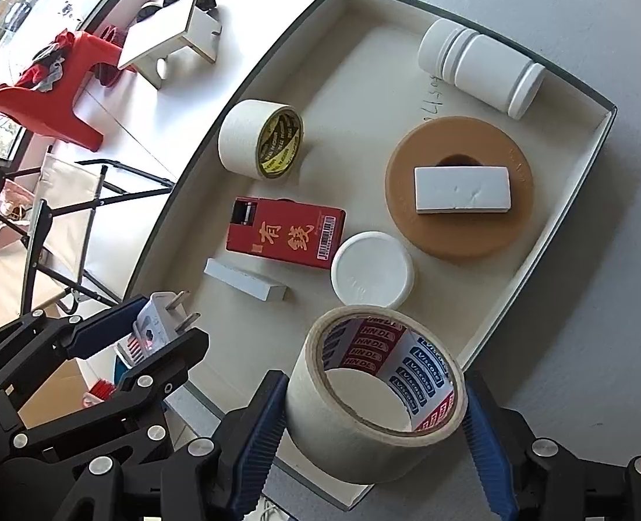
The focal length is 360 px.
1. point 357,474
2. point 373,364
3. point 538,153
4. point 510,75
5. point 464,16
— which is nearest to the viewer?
point 357,474

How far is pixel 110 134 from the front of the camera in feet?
3.50

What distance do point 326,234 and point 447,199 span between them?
0.06 m

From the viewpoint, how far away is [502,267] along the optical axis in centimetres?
17.8

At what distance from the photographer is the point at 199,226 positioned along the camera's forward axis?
0.24m

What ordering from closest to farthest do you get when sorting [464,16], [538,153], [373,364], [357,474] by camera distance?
[357,474] < [373,364] < [538,153] < [464,16]

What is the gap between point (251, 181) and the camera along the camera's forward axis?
0.754 feet

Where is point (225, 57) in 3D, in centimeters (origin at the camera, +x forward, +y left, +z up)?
(91.1, 29.8, 59.3)

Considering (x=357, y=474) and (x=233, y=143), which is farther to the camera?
(x=233, y=143)

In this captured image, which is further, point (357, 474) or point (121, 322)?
point (121, 322)

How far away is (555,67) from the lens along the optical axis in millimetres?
145

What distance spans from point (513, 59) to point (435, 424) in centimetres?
17.7

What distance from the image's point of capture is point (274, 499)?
0.21 metres

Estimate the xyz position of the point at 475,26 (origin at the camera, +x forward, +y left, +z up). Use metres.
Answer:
(0.160, -0.082, 0.137)

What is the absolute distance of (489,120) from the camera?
0.603ft

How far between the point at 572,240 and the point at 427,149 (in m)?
0.10

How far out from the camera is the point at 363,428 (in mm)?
81

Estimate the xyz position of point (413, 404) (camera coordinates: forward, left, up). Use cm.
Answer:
(11.9, -3.3, -5.2)

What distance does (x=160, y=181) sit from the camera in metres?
0.93

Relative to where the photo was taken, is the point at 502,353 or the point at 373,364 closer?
the point at 373,364

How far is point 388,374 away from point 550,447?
0.229ft

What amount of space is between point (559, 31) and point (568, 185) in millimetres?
129

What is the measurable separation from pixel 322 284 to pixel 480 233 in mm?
93
